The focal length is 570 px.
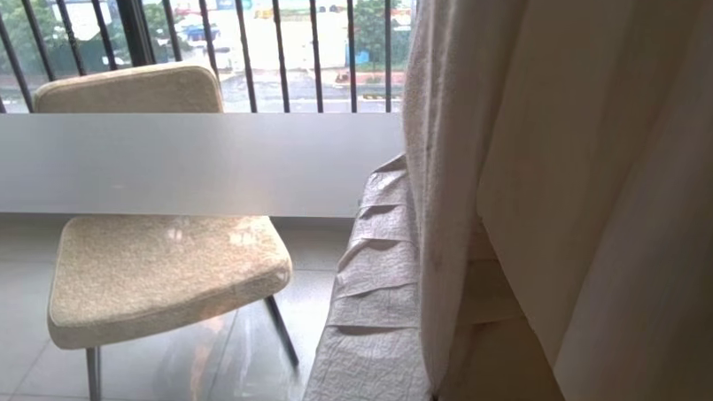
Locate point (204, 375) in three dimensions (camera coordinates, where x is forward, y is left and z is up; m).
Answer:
(1.689, 0.446, -0.518)

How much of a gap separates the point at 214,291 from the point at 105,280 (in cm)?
29.4

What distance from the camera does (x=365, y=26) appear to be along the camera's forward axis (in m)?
1.863

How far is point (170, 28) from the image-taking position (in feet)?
6.431

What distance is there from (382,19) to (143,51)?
2.756 feet

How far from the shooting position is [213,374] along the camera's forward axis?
5.534 feet

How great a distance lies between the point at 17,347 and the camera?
1.800 meters

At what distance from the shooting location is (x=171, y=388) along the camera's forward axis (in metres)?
1.662

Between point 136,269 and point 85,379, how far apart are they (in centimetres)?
45.0

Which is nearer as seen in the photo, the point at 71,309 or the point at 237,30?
the point at 71,309

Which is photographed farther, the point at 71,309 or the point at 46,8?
the point at 46,8

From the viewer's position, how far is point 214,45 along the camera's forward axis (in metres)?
1.964

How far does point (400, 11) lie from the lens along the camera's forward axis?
1.828 m

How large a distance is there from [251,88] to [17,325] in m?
1.095

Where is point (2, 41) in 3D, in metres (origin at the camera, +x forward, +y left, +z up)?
(2.031, 1.245, 0.560)

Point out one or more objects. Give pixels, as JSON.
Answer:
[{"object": "pale curtains", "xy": [638, 145]}]

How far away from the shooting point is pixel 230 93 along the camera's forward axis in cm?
205.2
